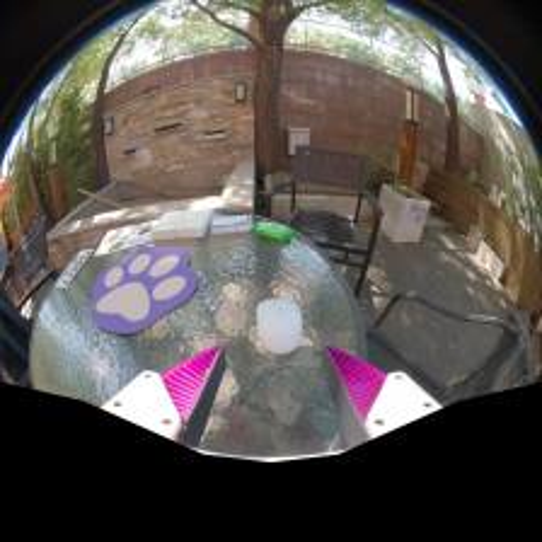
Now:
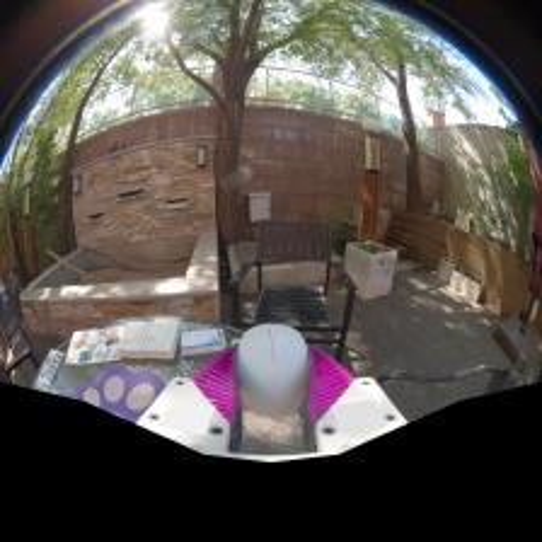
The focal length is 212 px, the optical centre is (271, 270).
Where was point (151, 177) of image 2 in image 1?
[188, 112]
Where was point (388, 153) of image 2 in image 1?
[429, 112]
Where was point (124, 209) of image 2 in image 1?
[160, 142]
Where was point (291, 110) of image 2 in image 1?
[333, 57]
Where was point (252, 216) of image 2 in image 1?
[291, 149]
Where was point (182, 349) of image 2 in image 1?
[212, 229]
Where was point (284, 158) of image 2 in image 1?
[325, 98]
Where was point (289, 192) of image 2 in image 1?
[329, 130]
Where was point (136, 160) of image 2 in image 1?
[173, 98]
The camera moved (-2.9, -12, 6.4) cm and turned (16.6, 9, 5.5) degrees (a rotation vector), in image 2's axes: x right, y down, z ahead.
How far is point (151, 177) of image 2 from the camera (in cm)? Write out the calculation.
Match in image 1: (188, 112)
Lens distortion: too large to triangulate
Estimated depth ≈ 247.1 cm
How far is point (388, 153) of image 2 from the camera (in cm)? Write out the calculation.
Match in image 1: (429, 112)
Lens distortion: too large to triangulate
Estimated depth ≈ 349.0 cm
